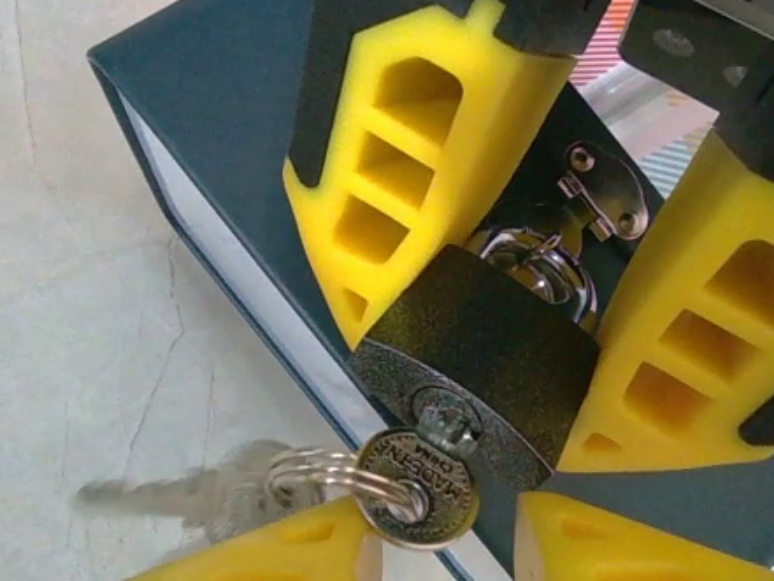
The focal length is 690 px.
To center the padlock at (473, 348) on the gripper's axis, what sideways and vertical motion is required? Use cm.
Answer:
The alignment correction needed for the padlock at (473, 348) in the gripper's own frame is 0.3 centimetres to the right and 2.2 centimetres up.
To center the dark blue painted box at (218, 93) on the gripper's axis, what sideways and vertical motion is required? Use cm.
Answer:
Shift 4.3 centimetres to the left and 4.5 centimetres up.
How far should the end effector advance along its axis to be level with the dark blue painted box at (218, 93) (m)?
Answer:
0.062 metres in the pointing direction.
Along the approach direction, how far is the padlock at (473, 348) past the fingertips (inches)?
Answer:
Roughly 0.5 inches ahead of the tips.
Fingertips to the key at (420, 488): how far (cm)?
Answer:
approx 0.7 centimetres
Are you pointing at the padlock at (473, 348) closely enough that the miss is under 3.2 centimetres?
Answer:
yes
